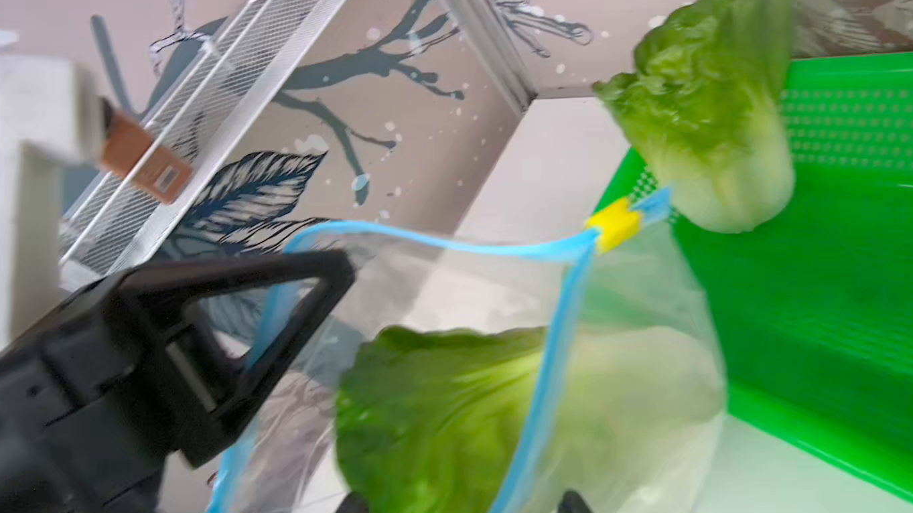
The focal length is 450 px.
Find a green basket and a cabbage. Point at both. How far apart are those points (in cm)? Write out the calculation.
Green basket: pixel (903, 303), depth ≈ 32.4 cm
Cabbage: pixel (692, 108), depth ≈ 32.9 cm
Difference in the image plane ≈ 19.9 cm
Depth difference = 32.9 - 32.4 = 0.5 cm
Straight-line distance = sqrt(difference in the image plane^2 + depth difference^2) = sqrt(19.9^2 + 0.5^2) = 19.9 cm
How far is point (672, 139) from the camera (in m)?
0.363
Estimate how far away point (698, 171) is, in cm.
36.7
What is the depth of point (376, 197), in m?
0.663
